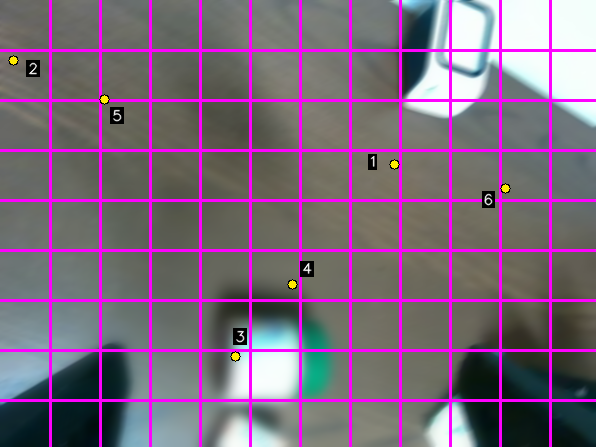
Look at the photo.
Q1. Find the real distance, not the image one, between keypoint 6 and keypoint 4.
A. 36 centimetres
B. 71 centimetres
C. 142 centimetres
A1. A

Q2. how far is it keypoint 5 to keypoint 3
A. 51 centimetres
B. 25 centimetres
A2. B

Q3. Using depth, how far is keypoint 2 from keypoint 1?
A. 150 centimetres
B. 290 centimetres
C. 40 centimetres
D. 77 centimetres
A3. C

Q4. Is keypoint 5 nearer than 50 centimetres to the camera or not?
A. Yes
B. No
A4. A

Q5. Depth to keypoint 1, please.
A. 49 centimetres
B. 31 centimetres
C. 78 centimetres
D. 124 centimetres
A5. A

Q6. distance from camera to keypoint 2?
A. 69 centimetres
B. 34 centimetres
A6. B

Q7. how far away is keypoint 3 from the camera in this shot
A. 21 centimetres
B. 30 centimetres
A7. B

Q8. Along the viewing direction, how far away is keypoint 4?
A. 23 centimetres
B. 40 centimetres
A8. B

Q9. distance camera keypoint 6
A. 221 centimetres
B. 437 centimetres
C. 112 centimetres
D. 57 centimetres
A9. D

